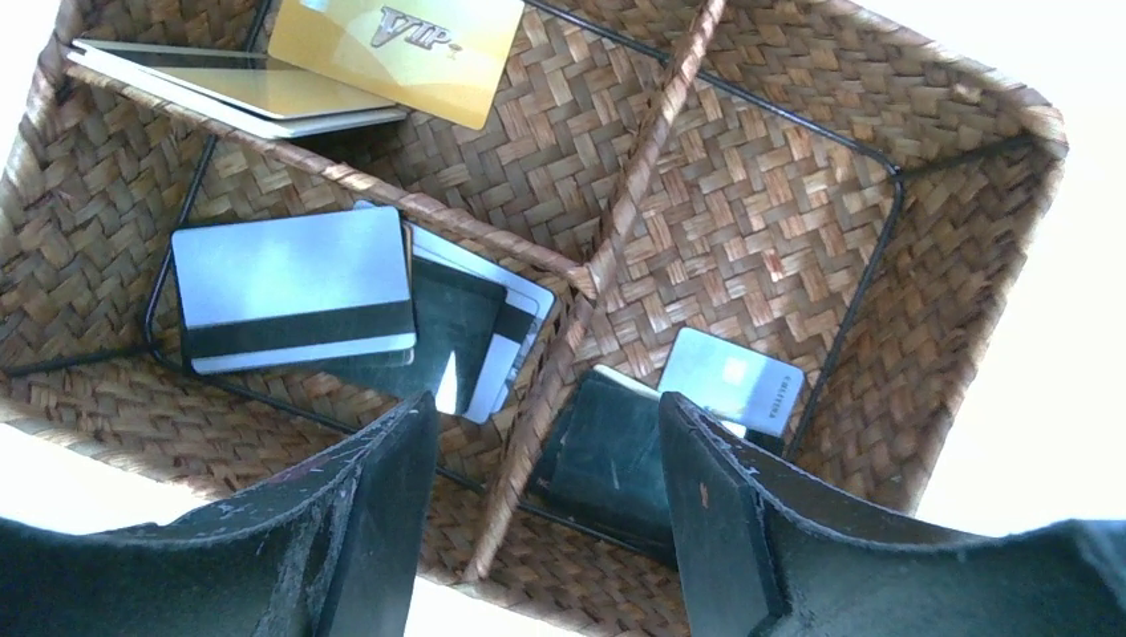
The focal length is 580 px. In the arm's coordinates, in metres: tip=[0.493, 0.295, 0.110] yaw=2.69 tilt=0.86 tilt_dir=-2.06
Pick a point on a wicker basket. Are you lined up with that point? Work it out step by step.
Wicker basket: pixel (814, 232)
Going straight down, the gripper lands at: (547, 397)
Offset right in the picture ≈ 0.111 m
Offset up in the picture ≈ 0.057 m
Picture right, in the arm's axes = (cos(yaw), sin(yaw)) = (cos(2.69), sin(2.69)) = (-0.900, 0.436)
Picture up, in the arm's axes = (-sin(yaw), cos(yaw)) = (-0.436, -0.900)
Move = offset right × picture right + offset up × picture up = 0.111 × (-0.900, 0.436) + 0.057 × (-0.436, -0.900) = (-0.125, -0.003) m
Goal = tip + move = (0.493, 0.295) + (-0.125, -0.003) = (0.368, 0.292) m
Length of the move = √((-0.125)² + (-0.003)²) = 0.125 m
Lined up (within 0.02 m)? 0.125 ≥ 0.02, so no
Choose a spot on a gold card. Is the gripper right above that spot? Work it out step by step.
Gold card: pixel (416, 49)
Going straight down, the gripper lands at: (547, 397)
Offset right in the picture ≈ -0.049 m
Offset up in the picture ≈ 0.124 m
Picture right, in the arm's axes = (cos(yaw), sin(yaw)) = (cos(2.69), sin(2.69)) = (-0.900, 0.436)
Picture up, in the arm's axes = (-sin(yaw), cos(yaw)) = (-0.436, -0.900)
Move = offset right × picture right + offset up × picture up = -0.049 × (-0.900, 0.436) + 0.124 × (-0.436, -0.900) = (-0.010, -0.133) m
Goal = tip + move = (0.493, 0.295) + (-0.010, -0.133) = (0.483, 0.162) m
Length of the move = √((-0.010)² + (-0.133)²) = 0.133 m
Lined up (within 0.02 m)? 0.133 ≥ 0.02, so no
